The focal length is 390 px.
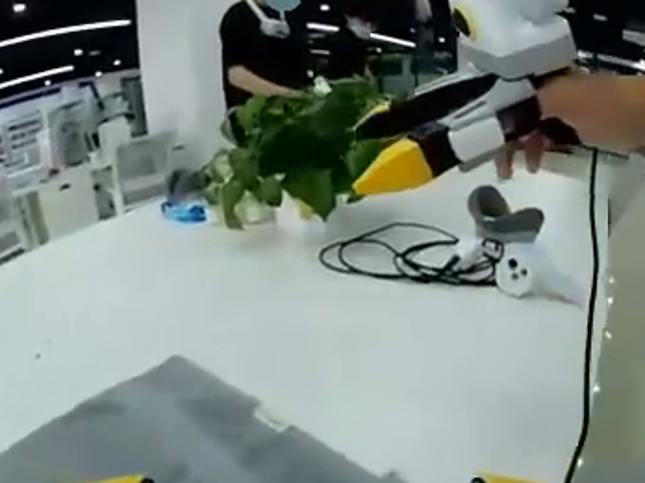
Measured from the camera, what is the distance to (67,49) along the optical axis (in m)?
4.57

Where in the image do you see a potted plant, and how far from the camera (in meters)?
(297, 150), 0.669 meters

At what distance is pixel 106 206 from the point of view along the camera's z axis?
100.26 inches

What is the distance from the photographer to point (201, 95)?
3.04m

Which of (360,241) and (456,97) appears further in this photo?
(360,241)

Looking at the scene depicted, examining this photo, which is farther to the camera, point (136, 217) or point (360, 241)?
point (136, 217)

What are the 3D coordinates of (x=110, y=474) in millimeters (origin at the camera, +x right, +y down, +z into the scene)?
(-191, 196, 265)

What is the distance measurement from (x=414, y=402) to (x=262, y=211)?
1.960ft

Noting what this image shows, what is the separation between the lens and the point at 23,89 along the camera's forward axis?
14.658ft

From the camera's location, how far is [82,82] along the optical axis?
5053 mm

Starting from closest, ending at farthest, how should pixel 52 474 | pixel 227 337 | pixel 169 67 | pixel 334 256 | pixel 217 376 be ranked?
pixel 52 474
pixel 217 376
pixel 227 337
pixel 334 256
pixel 169 67

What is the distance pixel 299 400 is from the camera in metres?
0.36

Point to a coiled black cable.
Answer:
(397, 252)

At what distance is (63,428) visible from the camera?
12.26 inches

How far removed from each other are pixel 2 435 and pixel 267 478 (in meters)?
0.32

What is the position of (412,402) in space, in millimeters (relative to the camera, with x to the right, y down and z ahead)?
(87, 153, 349)

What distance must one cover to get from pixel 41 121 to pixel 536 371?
6.75m

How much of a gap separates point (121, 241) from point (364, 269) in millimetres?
581

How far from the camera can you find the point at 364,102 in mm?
700
